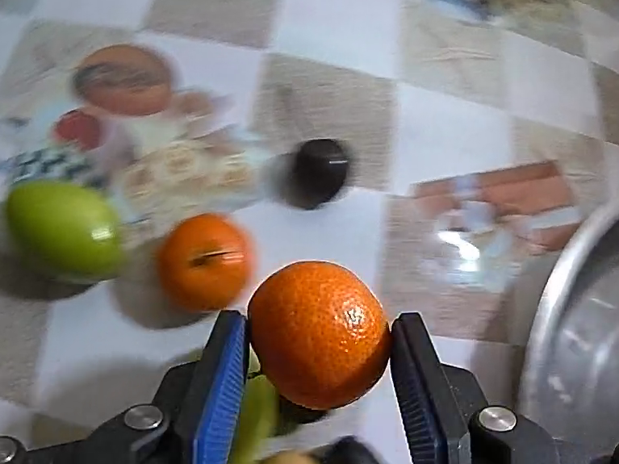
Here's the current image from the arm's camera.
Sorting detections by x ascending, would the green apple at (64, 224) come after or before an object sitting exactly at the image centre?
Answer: before
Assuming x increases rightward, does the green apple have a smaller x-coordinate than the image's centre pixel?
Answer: yes
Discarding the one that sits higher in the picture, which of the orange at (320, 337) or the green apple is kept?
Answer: the orange
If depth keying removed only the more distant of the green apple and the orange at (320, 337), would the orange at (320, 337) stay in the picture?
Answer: yes
